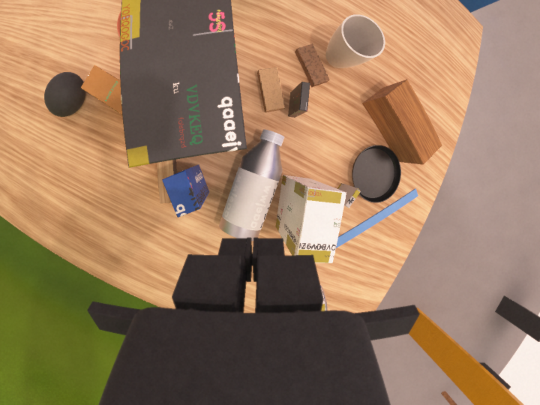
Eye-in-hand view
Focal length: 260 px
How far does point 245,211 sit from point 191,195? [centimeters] 8.5 centimeters
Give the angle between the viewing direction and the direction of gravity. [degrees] 14°
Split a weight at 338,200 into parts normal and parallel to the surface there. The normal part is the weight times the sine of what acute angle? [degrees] 90°
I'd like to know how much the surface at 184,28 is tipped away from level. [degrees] 0°
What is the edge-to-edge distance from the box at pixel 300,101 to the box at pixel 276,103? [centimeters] 0.8 centimeters
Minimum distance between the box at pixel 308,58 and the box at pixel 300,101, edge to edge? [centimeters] 2.4 centimeters
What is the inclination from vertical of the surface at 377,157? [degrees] 90°
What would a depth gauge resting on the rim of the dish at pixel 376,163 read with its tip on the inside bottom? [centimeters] 1.2 centimeters
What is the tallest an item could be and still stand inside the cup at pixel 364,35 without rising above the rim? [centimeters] 8.6 centimeters
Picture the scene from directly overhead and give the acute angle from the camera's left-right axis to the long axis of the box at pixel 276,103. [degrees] 79°
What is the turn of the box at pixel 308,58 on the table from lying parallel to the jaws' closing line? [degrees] 66°
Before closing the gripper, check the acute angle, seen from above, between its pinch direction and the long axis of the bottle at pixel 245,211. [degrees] 70°
